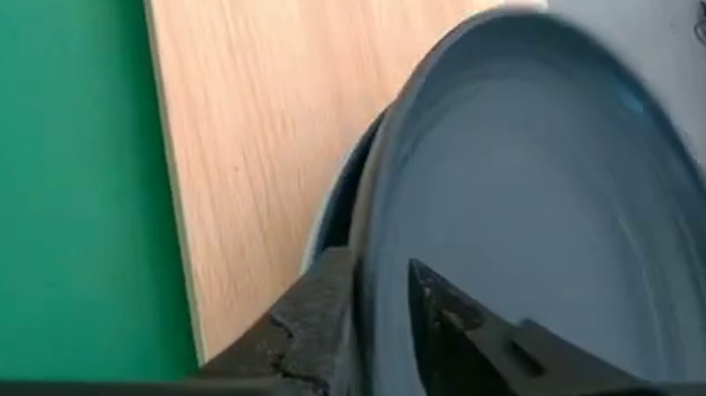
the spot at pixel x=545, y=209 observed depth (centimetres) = 18.9
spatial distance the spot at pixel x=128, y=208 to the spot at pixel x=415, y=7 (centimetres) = 13.8
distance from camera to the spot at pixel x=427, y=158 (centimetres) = 16.1
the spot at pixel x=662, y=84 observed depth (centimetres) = 173.3
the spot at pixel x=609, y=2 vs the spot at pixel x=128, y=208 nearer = spot at pixel x=128, y=208
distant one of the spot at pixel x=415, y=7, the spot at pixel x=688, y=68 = spot at pixel x=688, y=68
